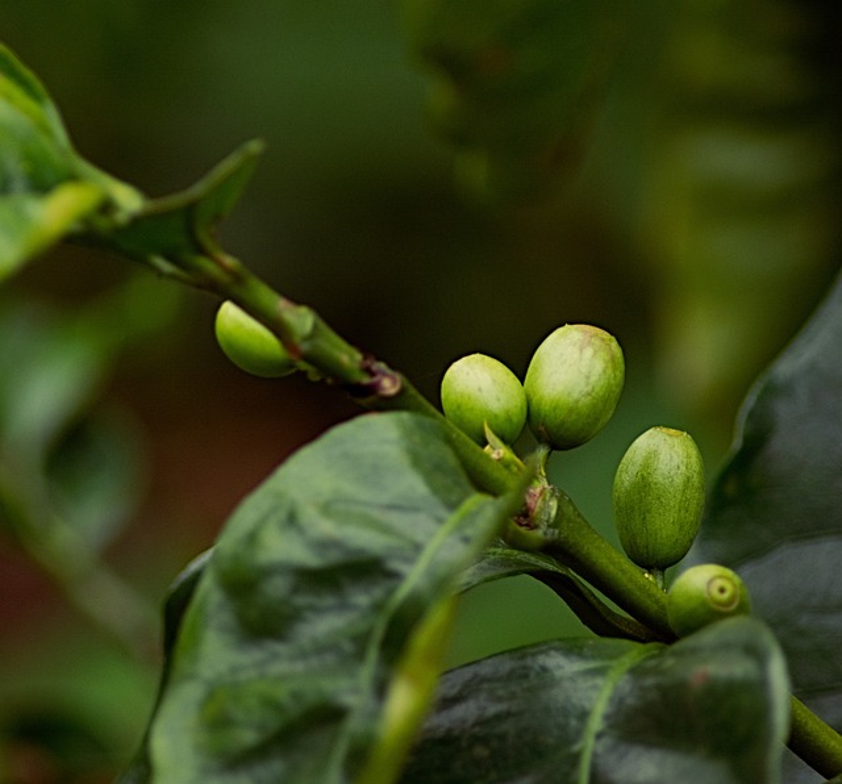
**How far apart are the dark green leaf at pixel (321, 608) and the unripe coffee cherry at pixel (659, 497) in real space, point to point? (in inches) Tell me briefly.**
About 2 in.

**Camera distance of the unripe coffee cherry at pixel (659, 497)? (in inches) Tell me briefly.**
About 8 in.

